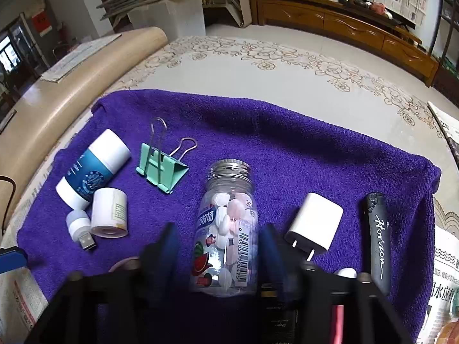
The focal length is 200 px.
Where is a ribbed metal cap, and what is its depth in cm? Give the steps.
Position in the image: (229, 167)
Endpoints: (209, 169), (251, 172)
Span in the image = √((251 - 209)² + (172 - 169)²) = 42 px
Actual span ≈ 2.7 cm
Distance from the camera = focal length × actual span / span in the image = 200 × 2.7 / 42 = 12.9 cm
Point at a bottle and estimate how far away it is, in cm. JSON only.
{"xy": [223, 269], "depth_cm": 8.7}
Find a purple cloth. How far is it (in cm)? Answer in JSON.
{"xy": [296, 154], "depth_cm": 15.0}
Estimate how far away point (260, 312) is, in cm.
9.5
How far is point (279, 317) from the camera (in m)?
0.09
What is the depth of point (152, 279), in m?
0.07
